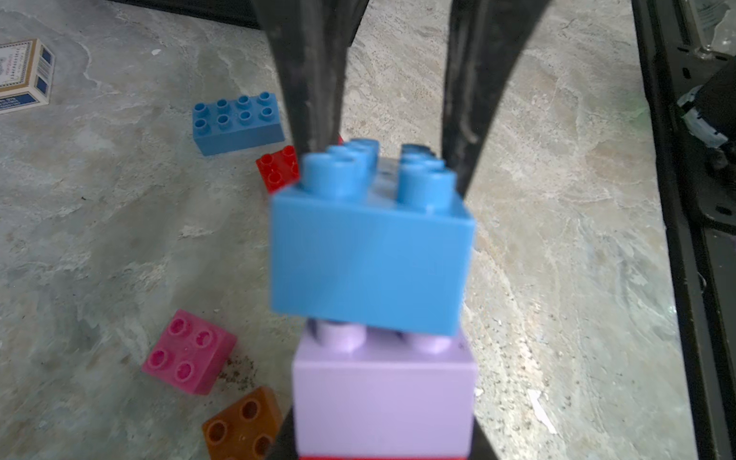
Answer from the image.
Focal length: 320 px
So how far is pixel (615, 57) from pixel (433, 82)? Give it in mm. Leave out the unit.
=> 193
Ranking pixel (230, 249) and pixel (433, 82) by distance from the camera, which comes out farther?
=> pixel (433, 82)
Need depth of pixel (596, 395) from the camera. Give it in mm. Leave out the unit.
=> 182
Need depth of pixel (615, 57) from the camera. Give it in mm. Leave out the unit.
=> 308
